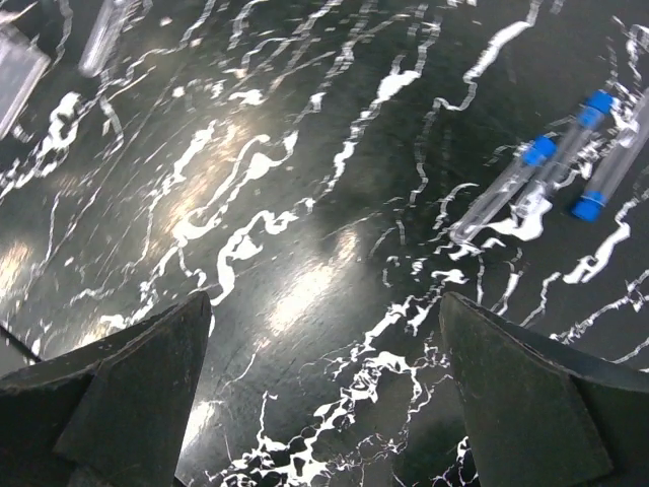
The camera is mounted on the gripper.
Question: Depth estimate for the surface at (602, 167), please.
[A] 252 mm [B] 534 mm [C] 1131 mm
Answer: A

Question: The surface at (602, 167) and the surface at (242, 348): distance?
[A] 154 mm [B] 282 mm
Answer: B

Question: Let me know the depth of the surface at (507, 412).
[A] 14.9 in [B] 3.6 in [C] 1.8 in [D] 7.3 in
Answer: B

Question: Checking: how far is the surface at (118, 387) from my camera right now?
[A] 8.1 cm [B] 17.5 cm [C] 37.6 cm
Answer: A

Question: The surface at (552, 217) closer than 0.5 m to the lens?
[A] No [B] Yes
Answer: B

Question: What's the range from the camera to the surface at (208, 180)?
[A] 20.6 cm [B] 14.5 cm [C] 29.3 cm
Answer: C

